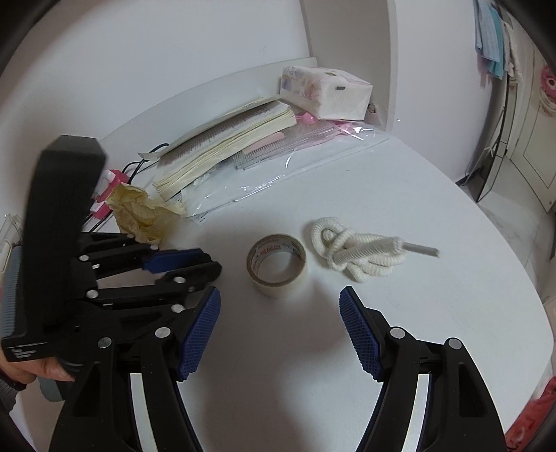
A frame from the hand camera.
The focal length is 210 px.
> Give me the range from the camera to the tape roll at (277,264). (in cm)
17.6 centimetres
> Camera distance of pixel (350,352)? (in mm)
126 millimetres
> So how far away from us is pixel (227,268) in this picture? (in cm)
18.2 centimetres
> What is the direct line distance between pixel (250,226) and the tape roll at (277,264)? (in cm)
5.2 centimetres
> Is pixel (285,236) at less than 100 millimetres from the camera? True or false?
False
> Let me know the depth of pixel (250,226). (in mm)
206 millimetres
